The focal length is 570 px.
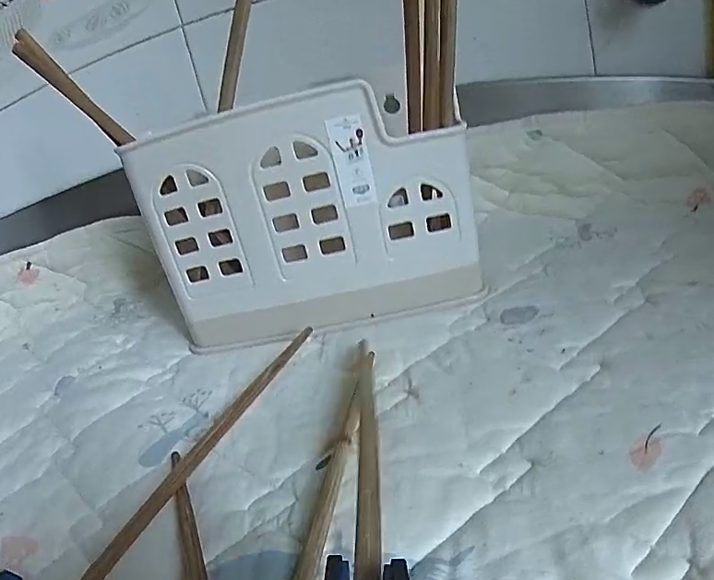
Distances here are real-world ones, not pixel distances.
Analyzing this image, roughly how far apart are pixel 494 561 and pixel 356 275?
0.195 meters

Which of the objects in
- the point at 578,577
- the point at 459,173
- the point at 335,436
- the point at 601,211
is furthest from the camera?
the point at 601,211

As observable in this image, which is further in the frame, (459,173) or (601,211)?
(601,211)

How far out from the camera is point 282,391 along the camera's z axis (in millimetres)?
293

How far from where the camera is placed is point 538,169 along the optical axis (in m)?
0.439

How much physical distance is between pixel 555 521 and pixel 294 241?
0.681ft

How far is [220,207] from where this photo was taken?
315 millimetres

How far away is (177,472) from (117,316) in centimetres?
24.4

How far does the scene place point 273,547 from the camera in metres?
0.196

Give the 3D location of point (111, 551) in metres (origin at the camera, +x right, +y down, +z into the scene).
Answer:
(-0.108, 0.108, 0.209)

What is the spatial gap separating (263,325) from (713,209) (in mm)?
374

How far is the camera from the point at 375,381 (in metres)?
0.283

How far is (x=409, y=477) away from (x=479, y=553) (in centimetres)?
4.9

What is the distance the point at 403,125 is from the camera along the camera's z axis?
30.6 cm

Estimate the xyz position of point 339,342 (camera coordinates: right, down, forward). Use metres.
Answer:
(-0.010, 0.030, 0.325)

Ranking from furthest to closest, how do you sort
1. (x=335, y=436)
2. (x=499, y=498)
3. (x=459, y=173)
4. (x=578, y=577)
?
(x=459, y=173) → (x=335, y=436) → (x=499, y=498) → (x=578, y=577)

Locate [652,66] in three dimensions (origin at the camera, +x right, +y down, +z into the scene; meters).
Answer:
(0.251, -0.212, 0.426)

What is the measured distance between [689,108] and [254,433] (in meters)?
0.423

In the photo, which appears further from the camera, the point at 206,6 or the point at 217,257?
the point at 206,6

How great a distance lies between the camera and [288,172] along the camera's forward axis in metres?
0.304

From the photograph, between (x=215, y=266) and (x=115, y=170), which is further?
(x=115, y=170)

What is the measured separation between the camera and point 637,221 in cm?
41.0

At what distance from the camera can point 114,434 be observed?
0.956 ft
